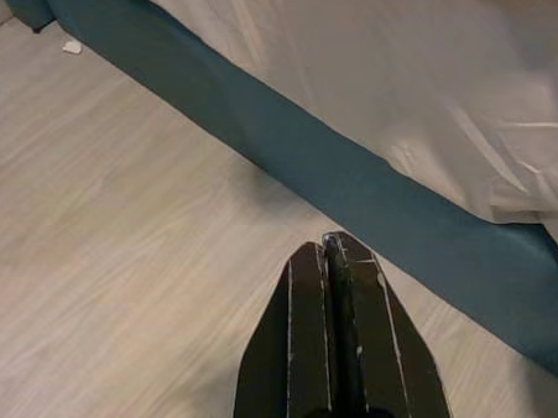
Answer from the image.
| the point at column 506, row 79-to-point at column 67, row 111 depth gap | 50.8 centimetres |
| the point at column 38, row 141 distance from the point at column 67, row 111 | 7.0 centimetres |
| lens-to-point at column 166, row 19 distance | 60.9 centimetres |
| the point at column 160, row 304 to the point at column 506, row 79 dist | 47.9 centimetres |
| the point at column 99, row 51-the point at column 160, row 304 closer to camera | the point at column 160, row 304 |
